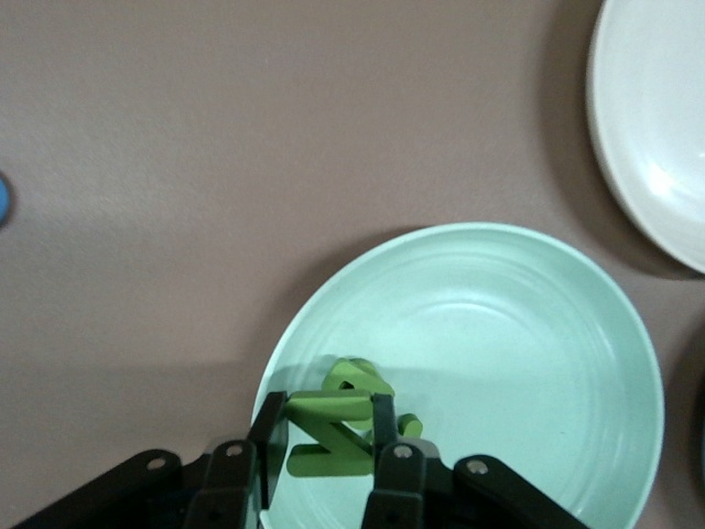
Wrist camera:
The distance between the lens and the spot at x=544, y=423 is 22.1 centimetres.
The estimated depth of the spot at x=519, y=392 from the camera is 21.8 centimetres.
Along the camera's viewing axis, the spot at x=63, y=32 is 18.2 centimetres out.
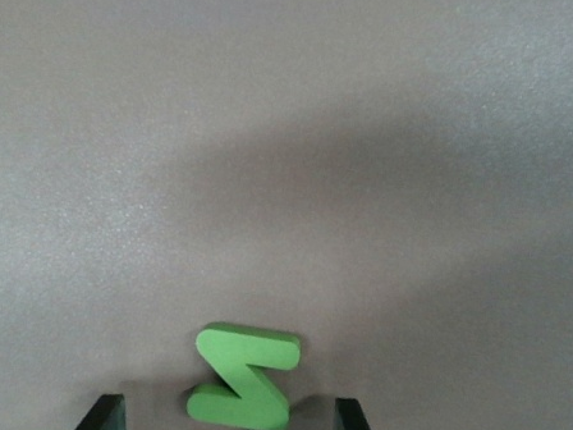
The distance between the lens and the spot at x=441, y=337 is 15.7 centimetres.
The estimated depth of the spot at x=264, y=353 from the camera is 14.8 centimetres.
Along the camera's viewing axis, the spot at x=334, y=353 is 15.6 centimetres out.
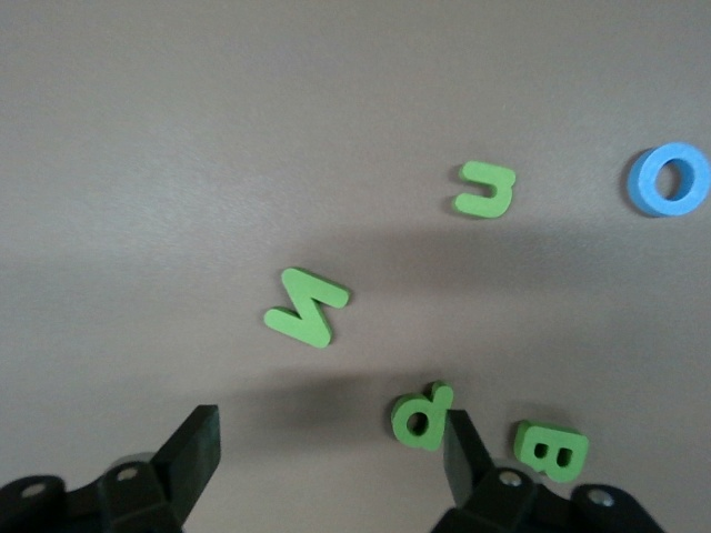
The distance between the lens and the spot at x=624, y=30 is 19.3 centimetres.
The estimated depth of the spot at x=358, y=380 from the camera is 20.6 centimetres.
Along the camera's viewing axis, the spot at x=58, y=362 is 20.3 centimetres out.
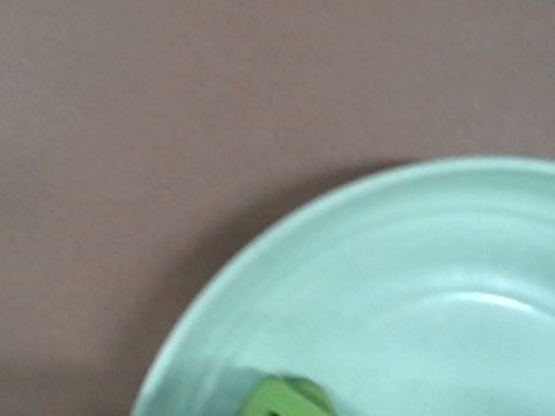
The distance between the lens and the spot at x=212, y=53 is 21.8 centimetres.
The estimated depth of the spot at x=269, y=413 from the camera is 20.7 centimetres.
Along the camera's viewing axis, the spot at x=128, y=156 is 21.6 centimetres out.
